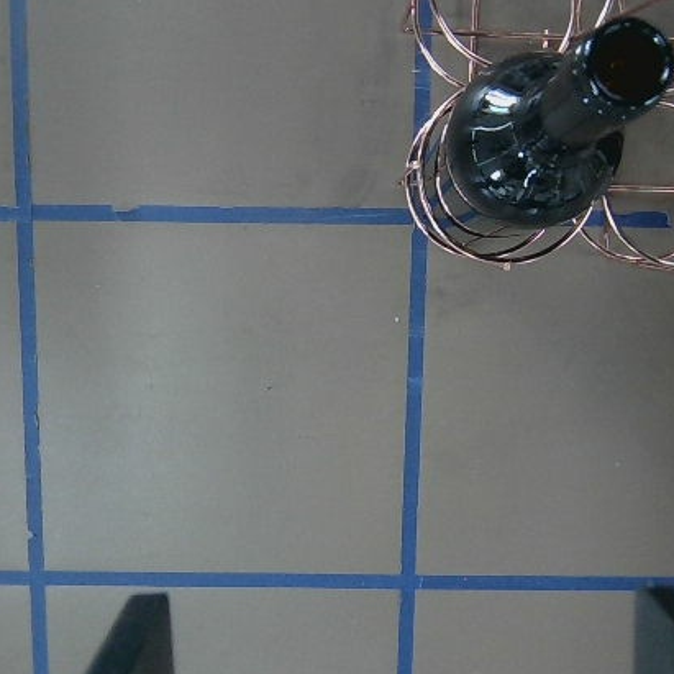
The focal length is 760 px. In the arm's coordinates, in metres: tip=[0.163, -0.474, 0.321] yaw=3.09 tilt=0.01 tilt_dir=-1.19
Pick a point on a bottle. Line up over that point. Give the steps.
Bottle: at (532, 148)
Going straight down, the gripper lands at: (365, 374)
Gap right in the picture ≈ 0.059 m
Gap up in the picture ≈ 0.113 m
Picture right, in the arm's axes = (cos(yaw), sin(yaw)) = (cos(3.09), sin(3.09)) = (-0.999, 0.052)
Picture up, in the arm's axes = (-sin(yaw), cos(yaw)) = (-0.052, -0.999)
Move = gap right × picture right + gap up × picture up = 0.059 × (-0.999, 0.052) + 0.113 × (-0.052, -0.999) = (-0.065, -0.110) m
Target = tip + move = (0.163, -0.474) + (-0.065, -0.110) = (0.098, -0.584) m
Distance to move = √((-0.065)² + (-0.110)²) = 0.128 m
Lined up to begin with (within 0.02 m)? 0.128 ≥ 0.02, so no
